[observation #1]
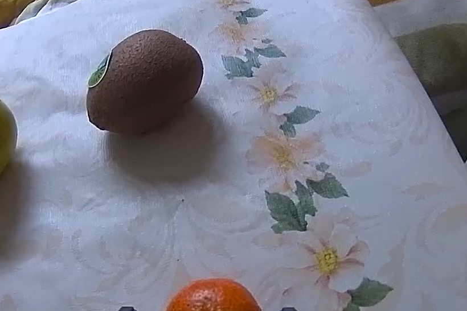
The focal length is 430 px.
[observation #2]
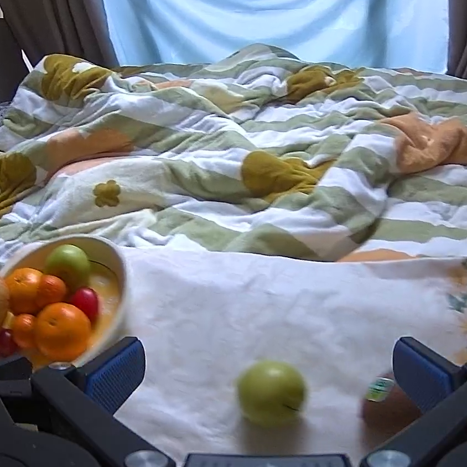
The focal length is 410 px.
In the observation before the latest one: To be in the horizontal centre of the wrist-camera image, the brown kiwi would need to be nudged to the right.
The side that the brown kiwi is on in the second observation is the right.
